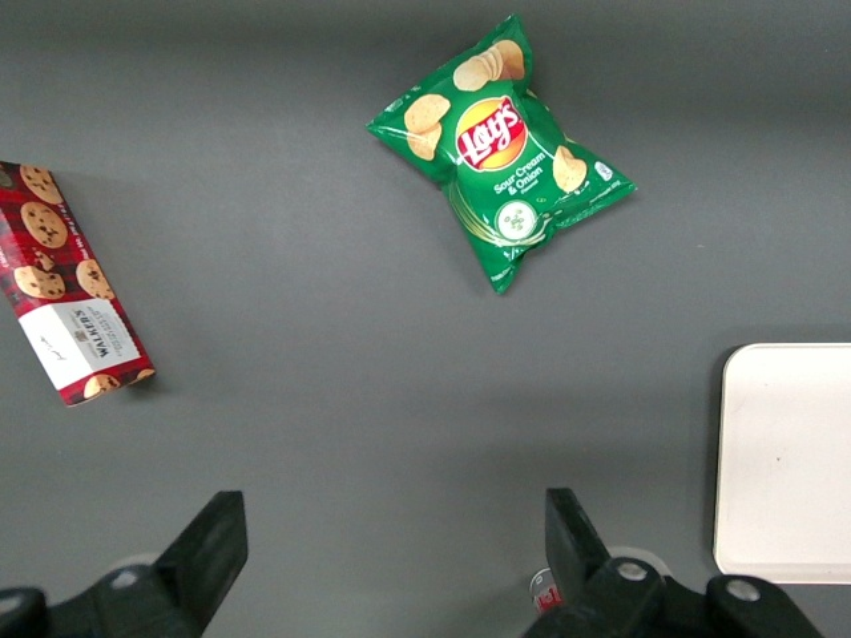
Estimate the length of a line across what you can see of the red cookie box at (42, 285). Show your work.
True size ~ 9.1 cm
Opposite edges: (10, 303), (95, 258)
Size in the image = sqrt((95 - 10)**2 + (303 - 258)**2) = 96 px
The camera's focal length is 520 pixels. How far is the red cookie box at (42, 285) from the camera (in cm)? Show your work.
Distance = focal length * true size / size in the image = 520 * 9.1 / 96 = 49.3 cm
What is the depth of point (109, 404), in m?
0.563
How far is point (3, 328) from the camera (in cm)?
55.5
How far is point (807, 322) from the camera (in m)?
0.543
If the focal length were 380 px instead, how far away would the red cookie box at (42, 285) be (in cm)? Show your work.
Distance = focal length * true size / size in the image = 380 * 9.1 / 96 = 36.0 cm
